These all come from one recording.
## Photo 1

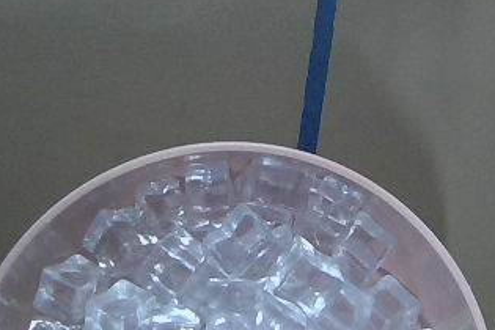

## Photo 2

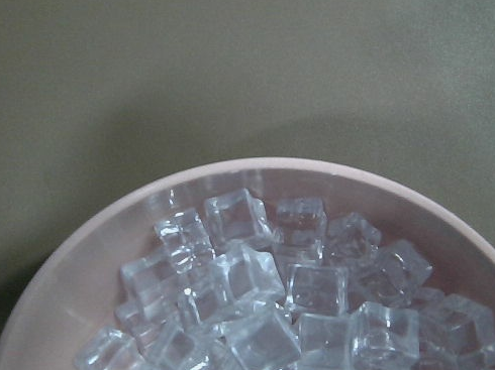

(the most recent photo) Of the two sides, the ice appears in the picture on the right.
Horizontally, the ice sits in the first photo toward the left.
